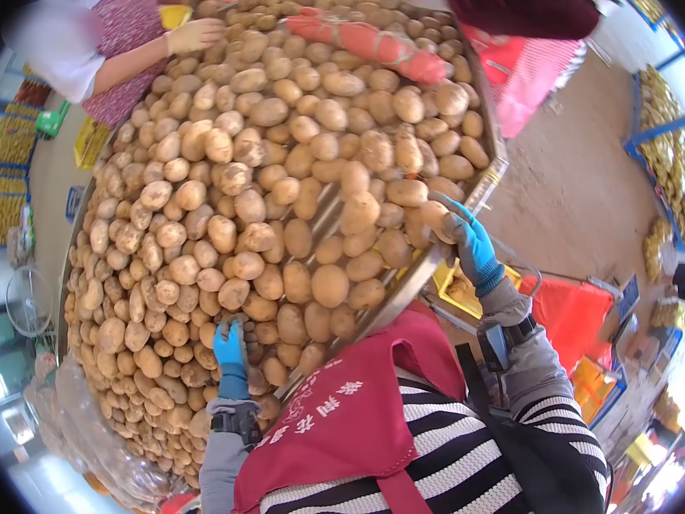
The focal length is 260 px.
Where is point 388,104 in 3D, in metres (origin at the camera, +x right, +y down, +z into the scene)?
(0.087, -0.291, 0.438)

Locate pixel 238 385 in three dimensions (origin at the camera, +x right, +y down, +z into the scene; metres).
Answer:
(-0.187, 0.229, 0.406)

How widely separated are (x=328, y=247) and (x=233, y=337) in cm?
24.4

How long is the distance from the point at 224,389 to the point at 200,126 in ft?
1.633

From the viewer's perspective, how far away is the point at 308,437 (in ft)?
0.739

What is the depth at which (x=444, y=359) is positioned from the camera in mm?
374

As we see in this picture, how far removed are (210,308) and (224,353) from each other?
0.099 metres

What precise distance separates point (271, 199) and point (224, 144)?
14.1 cm

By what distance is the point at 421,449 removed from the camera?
172 mm

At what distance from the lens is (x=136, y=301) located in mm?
419

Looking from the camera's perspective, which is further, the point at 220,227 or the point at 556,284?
the point at 556,284

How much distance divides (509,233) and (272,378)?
1295 mm

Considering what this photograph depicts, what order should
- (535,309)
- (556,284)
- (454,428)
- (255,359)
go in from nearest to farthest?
(454,428), (255,359), (556,284), (535,309)

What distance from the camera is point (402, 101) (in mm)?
414

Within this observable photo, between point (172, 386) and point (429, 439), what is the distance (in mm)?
563

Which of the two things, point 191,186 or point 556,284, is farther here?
point 556,284

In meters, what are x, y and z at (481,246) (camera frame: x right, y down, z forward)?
(0.189, -0.014, 0.323)

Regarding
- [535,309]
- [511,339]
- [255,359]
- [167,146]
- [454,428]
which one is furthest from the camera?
[535,309]

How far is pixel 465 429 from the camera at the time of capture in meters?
0.182

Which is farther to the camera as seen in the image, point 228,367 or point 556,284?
point 556,284

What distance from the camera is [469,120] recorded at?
453 millimetres

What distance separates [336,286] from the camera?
45.9cm

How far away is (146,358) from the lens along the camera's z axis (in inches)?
16.65
